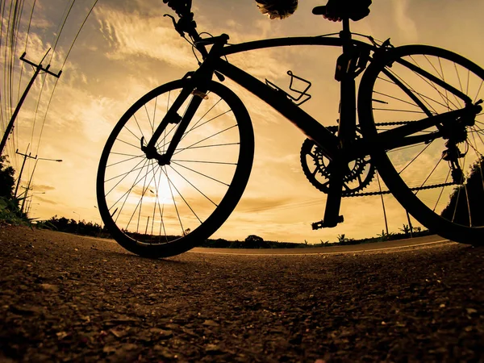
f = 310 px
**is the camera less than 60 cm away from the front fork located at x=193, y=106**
no

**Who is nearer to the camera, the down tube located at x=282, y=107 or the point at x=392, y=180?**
the point at x=392, y=180

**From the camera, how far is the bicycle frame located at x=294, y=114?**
It's roughly 102.1 cm from the lens.

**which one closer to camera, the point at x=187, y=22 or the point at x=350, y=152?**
The point at x=350, y=152 is closer.

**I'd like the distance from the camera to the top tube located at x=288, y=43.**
108.2 cm or so.

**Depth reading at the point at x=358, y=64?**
Somewhere near 105.9 cm.

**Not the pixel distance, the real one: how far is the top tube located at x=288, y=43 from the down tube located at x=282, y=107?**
Best guess: 24.4 cm.

